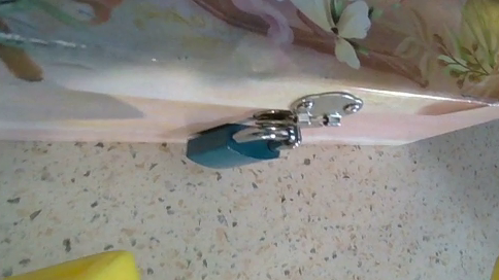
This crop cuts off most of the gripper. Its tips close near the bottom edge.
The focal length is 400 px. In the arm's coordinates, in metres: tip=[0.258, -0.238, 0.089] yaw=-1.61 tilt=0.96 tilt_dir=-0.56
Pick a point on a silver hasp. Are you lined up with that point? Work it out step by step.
Silver hasp: at (324, 105)
Where the gripper would land if it went straight down: (195, 268)
Error right in the image ≈ 0.005 m
Error up in the image ≈ 0.044 m
Image right, in the arm's axes = (cos(yaw), sin(yaw)) = (cos(-1.61), sin(-1.61)) = (-0.039, -0.999)
Image up, in the arm's axes = (-sin(yaw), cos(yaw)) = (0.999, -0.039)
Move = error right * image right + error up * image up = 0.005 * (-0.039, -0.999) + 0.044 * (0.999, -0.039) = (0.044, -0.007) m
Target = tip + move = (0.258, -0.238) + (0.044, -0.007) = (0.302, -0.245) m
Distance to move = sqrt(0.044^2 + (-0.007)^2) = 0.045 m
Lined up (within 0.02 m)? 0.045 >= 0.02, so no
